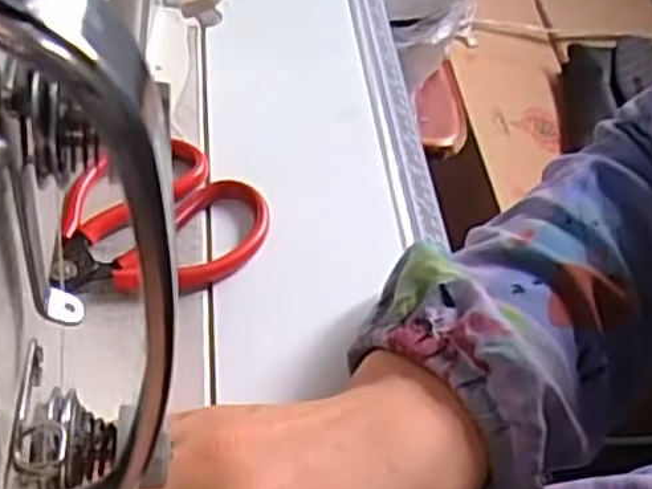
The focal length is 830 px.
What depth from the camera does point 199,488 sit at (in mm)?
233

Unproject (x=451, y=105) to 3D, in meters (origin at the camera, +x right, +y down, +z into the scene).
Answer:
(0.148, -0.168, 1.073)

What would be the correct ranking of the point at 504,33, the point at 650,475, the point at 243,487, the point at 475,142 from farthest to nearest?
the point at 504,33
the point at 475,142
the point at 650,475
the point at 243,487

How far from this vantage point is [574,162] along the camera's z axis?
0.405 metres

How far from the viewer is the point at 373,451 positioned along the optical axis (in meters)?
0.257

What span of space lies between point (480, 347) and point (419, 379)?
0.023 meters

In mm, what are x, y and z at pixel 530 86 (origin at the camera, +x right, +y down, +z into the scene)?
(267, -207, 1181)

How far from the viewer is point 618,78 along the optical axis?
1146 mm

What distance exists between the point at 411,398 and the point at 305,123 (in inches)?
8.30

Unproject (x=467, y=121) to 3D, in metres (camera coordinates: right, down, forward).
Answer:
(0.166, -0.146, 1.057)

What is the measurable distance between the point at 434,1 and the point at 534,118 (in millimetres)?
322

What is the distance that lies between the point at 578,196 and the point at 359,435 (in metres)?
0.173

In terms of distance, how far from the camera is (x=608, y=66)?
116.5 cm

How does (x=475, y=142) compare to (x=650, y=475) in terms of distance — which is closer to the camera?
(x=650, y=475)

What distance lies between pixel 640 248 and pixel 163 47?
27.3 cm

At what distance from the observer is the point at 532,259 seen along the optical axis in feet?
1.140

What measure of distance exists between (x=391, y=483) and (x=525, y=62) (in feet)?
3.488

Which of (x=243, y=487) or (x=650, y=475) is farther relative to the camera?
(x=650, y=475)

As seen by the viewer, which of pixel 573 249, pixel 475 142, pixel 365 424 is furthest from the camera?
pixel 475 142

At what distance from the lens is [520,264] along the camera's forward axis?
348 mm

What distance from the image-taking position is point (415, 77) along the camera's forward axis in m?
0.971

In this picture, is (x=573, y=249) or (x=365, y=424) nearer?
(x=365, y=424)

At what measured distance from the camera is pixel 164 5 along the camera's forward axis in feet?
1.678
